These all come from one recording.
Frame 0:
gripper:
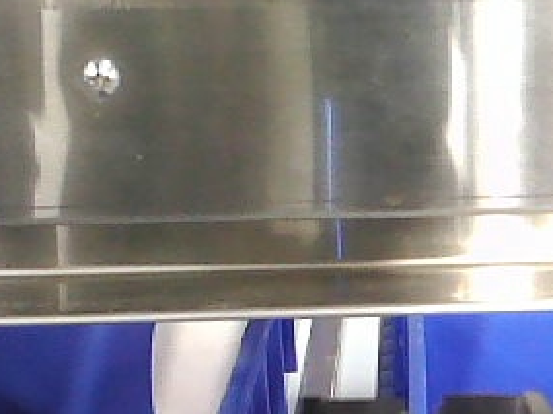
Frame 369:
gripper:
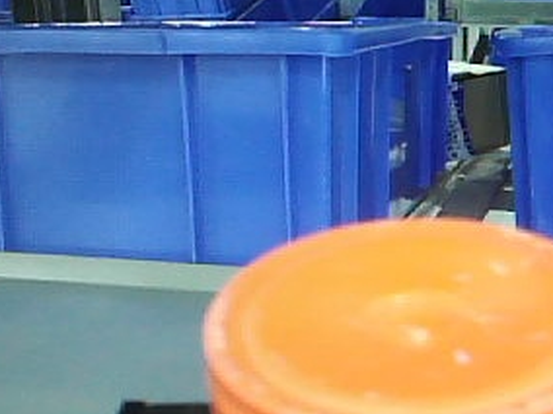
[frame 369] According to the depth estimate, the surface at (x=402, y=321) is 95 millimeters from the camera.
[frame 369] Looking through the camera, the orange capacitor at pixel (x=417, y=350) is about 90 millimeters away.
